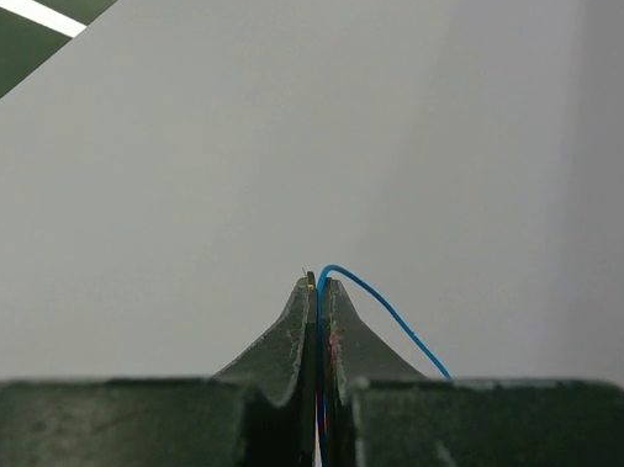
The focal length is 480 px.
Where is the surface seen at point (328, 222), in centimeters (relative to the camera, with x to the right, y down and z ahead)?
(1.6, -1.0, 44.3)

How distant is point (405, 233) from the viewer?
431 mm

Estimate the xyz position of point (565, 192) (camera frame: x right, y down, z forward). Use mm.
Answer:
(215, -35, 400)

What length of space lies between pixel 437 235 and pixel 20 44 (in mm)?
1524

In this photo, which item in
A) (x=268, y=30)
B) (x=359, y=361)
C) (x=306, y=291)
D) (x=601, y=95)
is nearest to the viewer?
(x=359, y=361)

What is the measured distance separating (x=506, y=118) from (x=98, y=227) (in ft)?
1.317

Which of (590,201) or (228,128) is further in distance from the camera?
(228,128)

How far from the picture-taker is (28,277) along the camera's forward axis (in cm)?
51.2

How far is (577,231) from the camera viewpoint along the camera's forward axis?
40.1 cm

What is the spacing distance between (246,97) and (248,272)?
0.164m

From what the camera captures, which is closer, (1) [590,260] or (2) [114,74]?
(1) [590,260]

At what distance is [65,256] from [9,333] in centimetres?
11.2

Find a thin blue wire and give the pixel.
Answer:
[390,308]

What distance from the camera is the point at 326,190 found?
0.440 meters

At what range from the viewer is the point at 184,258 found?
1.557ft

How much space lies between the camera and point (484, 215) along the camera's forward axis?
0.415 m

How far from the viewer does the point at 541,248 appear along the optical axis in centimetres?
40.9

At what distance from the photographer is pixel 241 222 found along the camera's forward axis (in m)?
0.460
